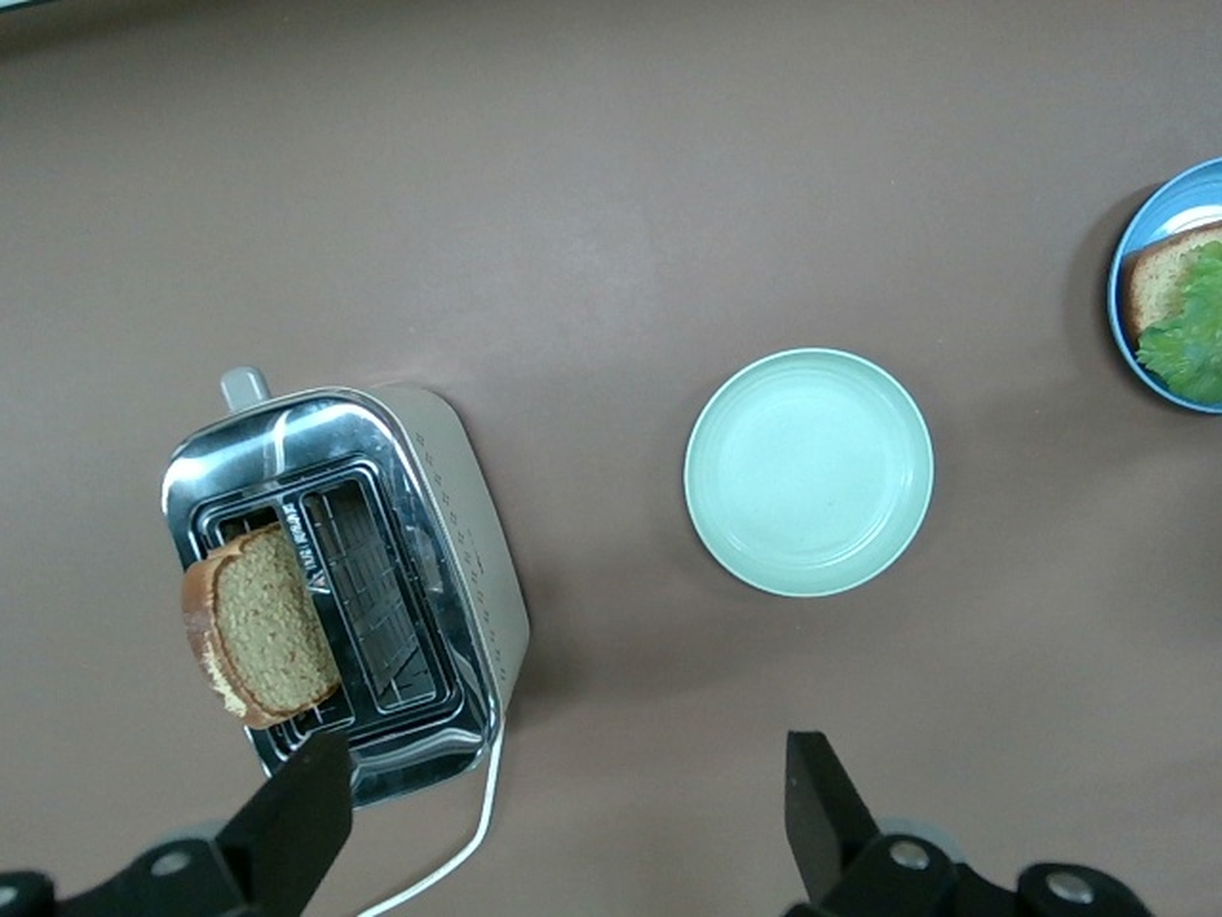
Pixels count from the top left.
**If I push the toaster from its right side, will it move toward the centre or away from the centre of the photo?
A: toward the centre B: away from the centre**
B

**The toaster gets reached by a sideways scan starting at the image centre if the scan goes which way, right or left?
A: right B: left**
B

